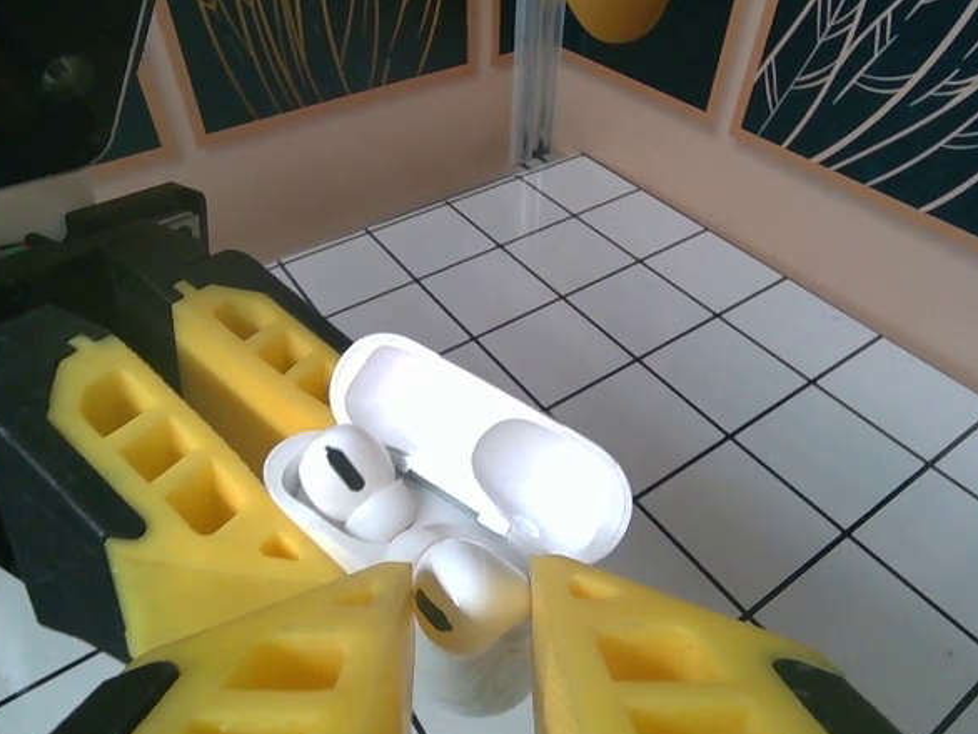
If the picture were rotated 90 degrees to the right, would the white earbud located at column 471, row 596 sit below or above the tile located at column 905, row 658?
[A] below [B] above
B
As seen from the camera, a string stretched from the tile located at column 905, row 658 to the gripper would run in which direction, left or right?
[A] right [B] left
B
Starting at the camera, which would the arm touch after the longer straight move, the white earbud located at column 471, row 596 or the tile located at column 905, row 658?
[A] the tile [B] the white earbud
A
